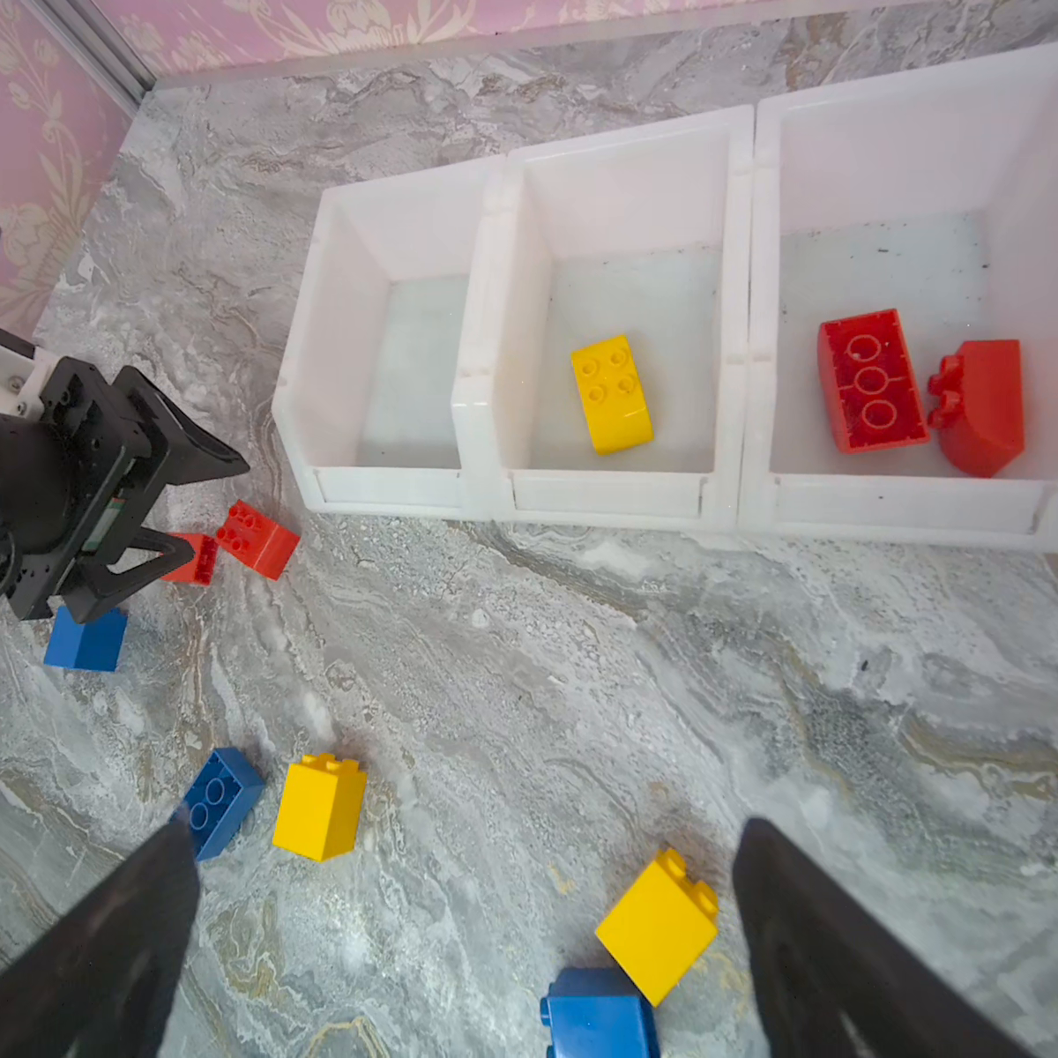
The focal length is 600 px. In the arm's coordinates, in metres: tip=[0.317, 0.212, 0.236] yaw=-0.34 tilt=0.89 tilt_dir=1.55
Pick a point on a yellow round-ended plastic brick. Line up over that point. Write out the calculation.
Yellow round-ended plastic brick: pixel (612, 393)
Where the gripper would land: (621, 789)
Gap right in the picture ≈ 0.017 m
Gap up in the picture ≈ 0.185 m
Picture right, in the arm's axes = (cos(yaw), sin(yaw)) = (cos(-0.34), sin(-0.34)) = (0.943, -0.333)
Picture up, in the arm's axes = (-sin(yaw), cos(yaw)) = (0.333, 0.943)
Move = gap right * picture right + gap up * picture up = 0.017 * (0.943, -0.333) + 0.185 * (0.333, 0.943) = (0.078, 0.169) m
New position = tip + move = (0.317, 0.212) + (0.078, 0.169) = (0.395, 0.381) m
Distance to move = sqrt(0.078^2 + 0.169^2) = 0.186 m
Lined up to begin with (within 0.02 m)? 0.186 >= 0.02, so no
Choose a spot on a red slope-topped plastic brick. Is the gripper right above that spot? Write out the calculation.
Red slope-topped plastic brick: pixel (978, 408)
Where the gripper would land: (621, 789)
Gap right in the picture ≈ 0.164 m
Gap up in the picture ≈ 0.141 m
Picture right, in the arm's axes = (cos(yaw), sin(yaw)) = (cos(-0.34), sin(-0.34)) = (0.943, -0.333)
Picture up, in the arm's axes = (-sin(yaw), cos(yaw)) = (0.333, 0.943)
Move = gap right * picture right + gap up * picture up = 0.164 * (0.943, -0.333) + 0.141 * (0.333, 0.943) = (0.202, 0.078) m
New position = tip + move = (0.317, 0.212) + (0.202, 0.078) = (0.519, 0.290) m
Distance to move = sqrt(0.202^2 + 0.078^2) = 0.217 m
Lined up (within 0.02 m)? 0.217 >= 0.02, so no
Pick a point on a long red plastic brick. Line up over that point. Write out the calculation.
Long red plastic brick: pixel (872, 380)
Where the gripper would land: (621, 789)
Gap right in the picture ≈ 0.136 m
Gap up in the picture ≈ 0.169 m
Picture right, in the arm's axes = (cos(yaw), sin(yaw)) = (cos(-0.34), sin(-0.34)) = (0.943, -0.333)
Picture up, in the arm's axes = (-sin(yaw), cos(yaw)) = (0.333, 0.943)
Move = gap right * picture right + gap up * picture up = 0.136 * (0.943, -0.333) + 0.169 * (0.333, 0.943) = (0.185, 0.114) m
New position = tip + move = (0.317, 0.212) + (0.185, 0.114) = (0.502, 0.326) m
Distance to move = sqrt(0.185^2 + 0.114^2) = 0.217 m
Lined up to begin with (within 0.02 m)? 0.217 >= 0.02, so no
